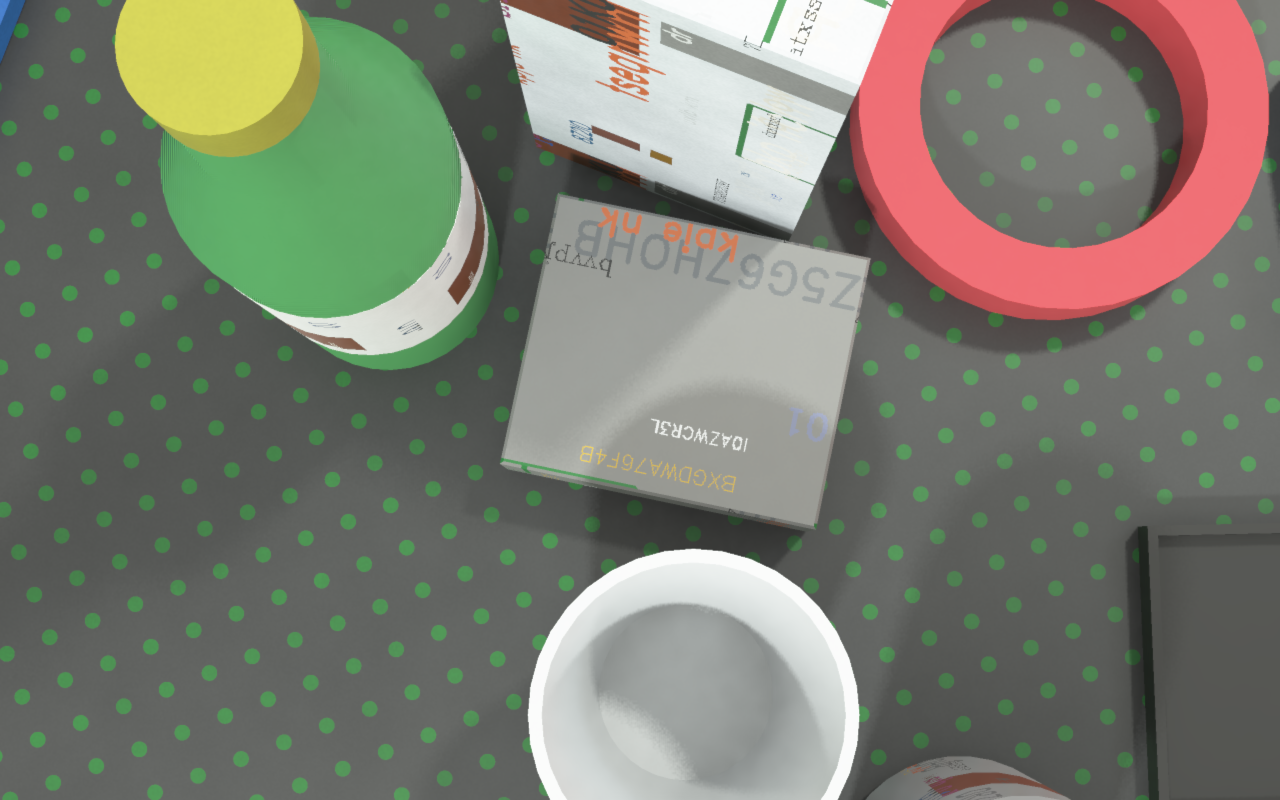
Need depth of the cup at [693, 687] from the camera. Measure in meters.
roughly 0.537 meters

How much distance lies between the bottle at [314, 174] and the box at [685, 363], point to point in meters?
roughly 0.171 meters

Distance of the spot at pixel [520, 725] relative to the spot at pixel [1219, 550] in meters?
roughly 0.194 meters

